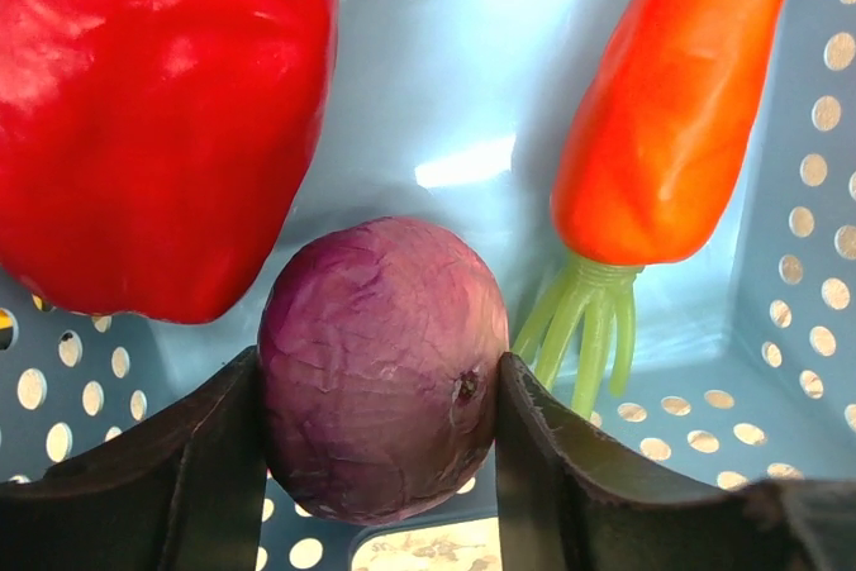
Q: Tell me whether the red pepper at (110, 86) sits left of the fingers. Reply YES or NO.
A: YES.
